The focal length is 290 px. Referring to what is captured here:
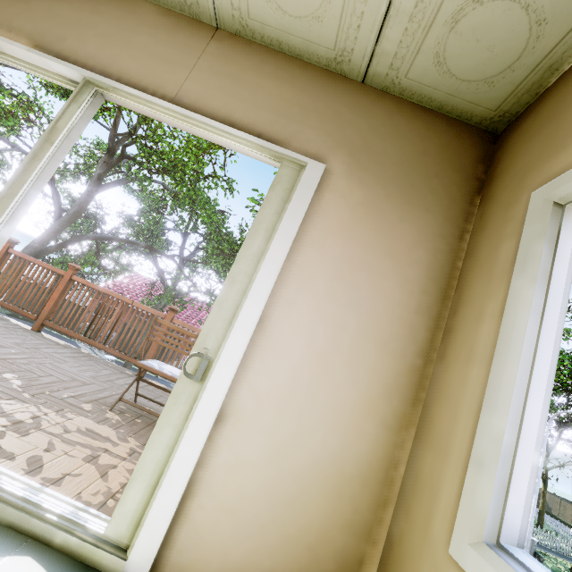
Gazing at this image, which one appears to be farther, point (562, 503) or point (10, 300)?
point (562, 503)

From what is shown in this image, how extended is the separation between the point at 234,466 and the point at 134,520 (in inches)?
18.2

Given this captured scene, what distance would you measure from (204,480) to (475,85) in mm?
2439

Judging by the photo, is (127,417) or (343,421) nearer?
(343,421)

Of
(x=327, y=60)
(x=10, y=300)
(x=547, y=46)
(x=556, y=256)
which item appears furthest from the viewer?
(x=10, y=300)

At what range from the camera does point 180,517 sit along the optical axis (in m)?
1.24

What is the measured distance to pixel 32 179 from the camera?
1578 mm

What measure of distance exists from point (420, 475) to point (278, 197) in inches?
58.4

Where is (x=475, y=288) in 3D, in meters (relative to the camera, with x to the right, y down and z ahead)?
(0.90, 0.01, 1.37)

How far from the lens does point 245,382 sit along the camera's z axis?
54.2 inches

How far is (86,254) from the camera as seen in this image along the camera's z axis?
1384cm

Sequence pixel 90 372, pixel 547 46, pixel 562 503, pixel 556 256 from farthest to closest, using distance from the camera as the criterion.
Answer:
pixel 562 503 > pixel 90 372 > pixel 547 46 > pixel 556 256

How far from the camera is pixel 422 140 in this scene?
68.2 inches

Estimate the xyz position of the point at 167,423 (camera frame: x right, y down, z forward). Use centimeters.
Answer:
(-54, 63, 132)

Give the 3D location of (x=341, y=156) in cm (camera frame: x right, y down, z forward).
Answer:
(33, -76, 168)

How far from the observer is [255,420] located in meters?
1.34

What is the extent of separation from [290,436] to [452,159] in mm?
1799

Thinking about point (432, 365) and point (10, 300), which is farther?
point (10, 300)

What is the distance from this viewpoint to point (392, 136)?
1730 millimetres

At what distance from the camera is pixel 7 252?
446 cm

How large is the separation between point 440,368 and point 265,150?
58.3 inches

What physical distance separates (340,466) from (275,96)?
6.75 feet

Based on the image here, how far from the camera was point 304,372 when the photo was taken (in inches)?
55.2
